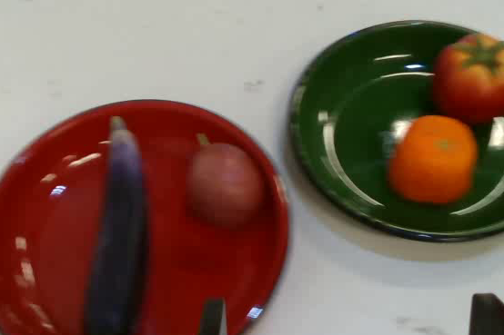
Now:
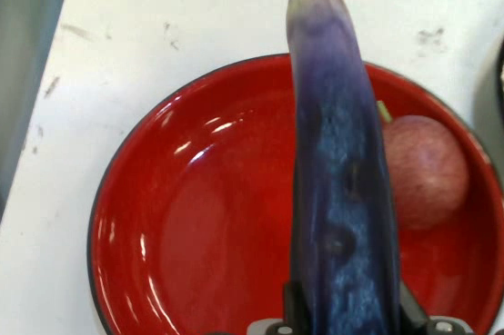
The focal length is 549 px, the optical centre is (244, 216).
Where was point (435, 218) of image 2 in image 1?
[233, 217]
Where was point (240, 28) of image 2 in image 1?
[110, 82]
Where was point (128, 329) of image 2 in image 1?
[2, 312]
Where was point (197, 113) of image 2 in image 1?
[67, 146]
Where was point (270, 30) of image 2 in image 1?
[133, 84]
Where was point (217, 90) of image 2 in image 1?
[81, 129]
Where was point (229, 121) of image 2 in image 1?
[94, 152]
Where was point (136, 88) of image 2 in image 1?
[25, 130]
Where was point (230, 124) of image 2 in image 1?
[95, 155]
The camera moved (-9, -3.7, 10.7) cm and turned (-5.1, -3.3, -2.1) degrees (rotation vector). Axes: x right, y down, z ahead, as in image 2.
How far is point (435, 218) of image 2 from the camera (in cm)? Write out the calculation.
In image 1: (233, 217)
Lens distortion: small
With the camera's turn undone = (233, 217) rotated by (5.1, 3.3, 2.1) degrees = (266, 168)
Parallax in x = 266 - 435 = -169 px
Pixels from centre = 266 - 244 = 22 px
Depth = (focal length × move right - pixels from centre × move ahead) / parallax = (549 × (-9) - 22 × 10.7) / (-169) = (-4941 - 235.4) / (-169) = -5176.4 / (-169) = 30.6 cm
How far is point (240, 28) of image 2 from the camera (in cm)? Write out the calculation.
In image 1: (110, 82)
Lens distortion: small
With the camera's turn undone = (110, 82) rotated by (5.1, 3.3, 2.1) degrees = (146, 27)
Parallax in x = 146 - 240 = -94 px
Pixels from centre = 146 - 244 = -98 px
Depth = (focal length × move right - pixels from centre × move ahead) / parallax = (549 × (-9) - (-98) × 10.7) / (-94) = (-4941 - (-1048.6)) / (-94) = -3892.4 / (-94) = 41.4 cm
